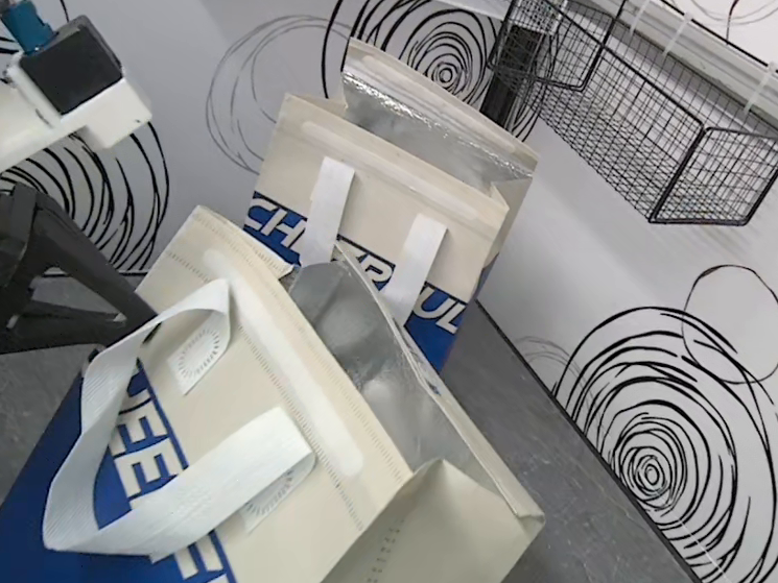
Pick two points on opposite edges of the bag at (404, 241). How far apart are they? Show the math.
Real size: about 19.8 cm
Endpoints: (256, 182), (485, 273)
Apparent size = sqrt((485 - 256)^2 + (273 - 182)^2) = 246 px
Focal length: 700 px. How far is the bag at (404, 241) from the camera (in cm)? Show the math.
Depth = focal length * real size / apparent size = 700 * 19.8 / 246 = 56.3 cm
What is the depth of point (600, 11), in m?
0.790
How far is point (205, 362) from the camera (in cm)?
34.5
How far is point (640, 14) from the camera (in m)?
0.755
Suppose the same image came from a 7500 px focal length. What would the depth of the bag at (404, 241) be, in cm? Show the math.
Depth = focal length * real size / apparent size = 7500 * 19.8 / 246 = 603.7 cm
